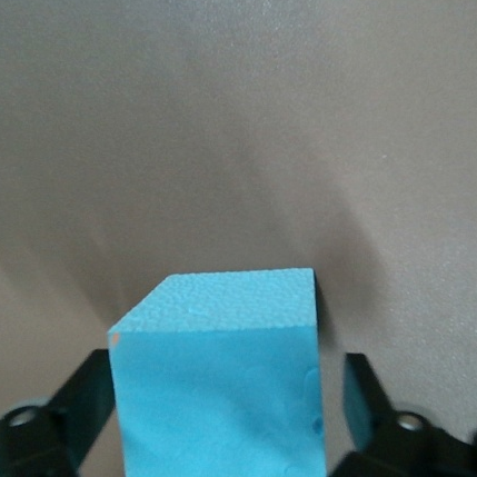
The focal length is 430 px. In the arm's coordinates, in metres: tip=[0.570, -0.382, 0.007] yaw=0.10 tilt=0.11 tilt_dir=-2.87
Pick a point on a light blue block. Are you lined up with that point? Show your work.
Light blue block: at (217, 377)
Where the gripper would land: (229, 377)
Offset right in the picture ≈ 0.005 m, ignoring height (the point only appears left of the landing spot because of the viewpoint)
Offset up in the picture ≈ 0.022 m
Picture right, in the arm's axes = (cos(yaw), sin(yaw)) = (cos(0.10), sin(0.10)) = (0.995, 0.100)
Picture up, in the arm's axes = (-sin(yaw), cos(yaw)) = (-0.100, 0.995)
Move = offset right × picture right + offset up × picture up = 0.005 × (0.995, 0.100) + 0.022 × (-0.100, 0.995) = (0.003, 0.022) m
New position = tip + move = (0.570, -0.382) + (0.003, 0.022) = (0.573, -0.360) m
Length of the move = √(0.003² + 0.022²) = 0.022 m
Lined up (within 0.02 m)? 0.022 ≥ 0.02, so no
